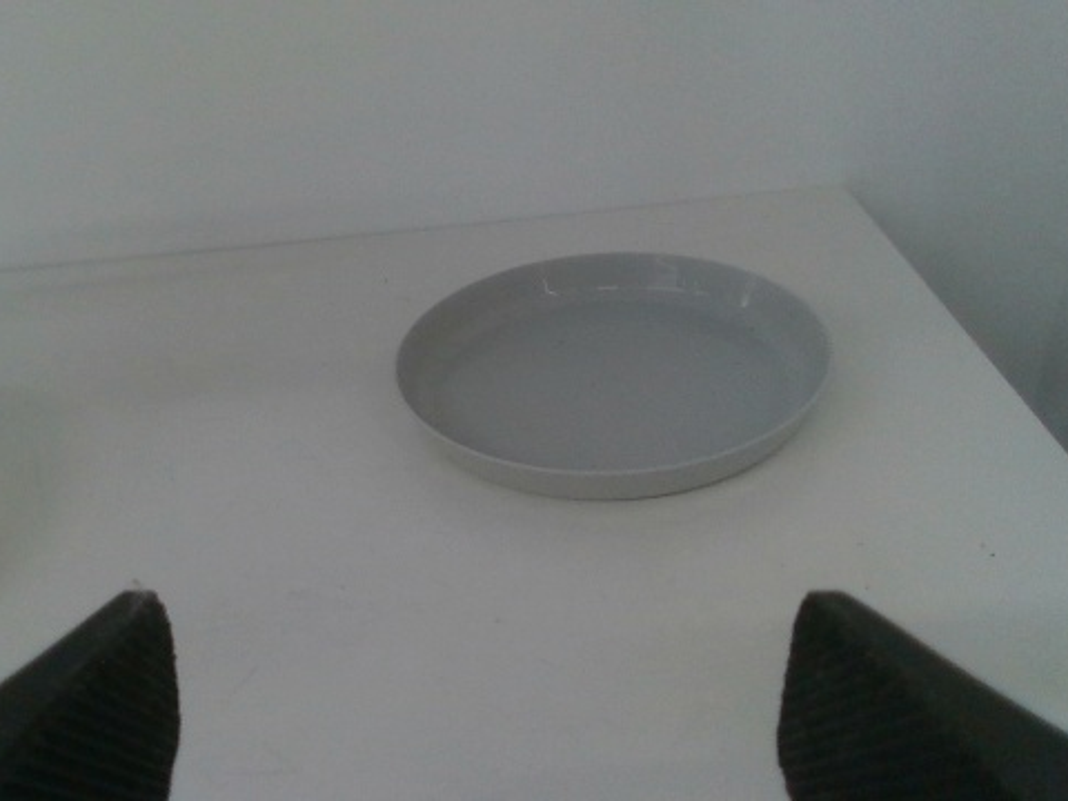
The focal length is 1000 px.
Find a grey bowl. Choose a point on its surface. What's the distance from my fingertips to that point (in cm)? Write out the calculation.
Where the fingertips would meet: pixel (481, 666), depth ≈ 11.9 cm
Grey bowl: pixel (617, 366), depth ≈ 45.6 cm
Forward = object depth − fingertip depth = 45.6 − 11.9 = 33.7 cm
Right of the fingertips ≈ 8.0 cm
Down from the fingertips ≈ -4.6 cm
Distance = √(forward² + right² + down²) = √(33.7² + 8.0² + (-4.6)²) = 34.9 cm
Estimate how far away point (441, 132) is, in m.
0.592
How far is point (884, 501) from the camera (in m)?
0.369
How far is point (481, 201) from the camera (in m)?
0.615
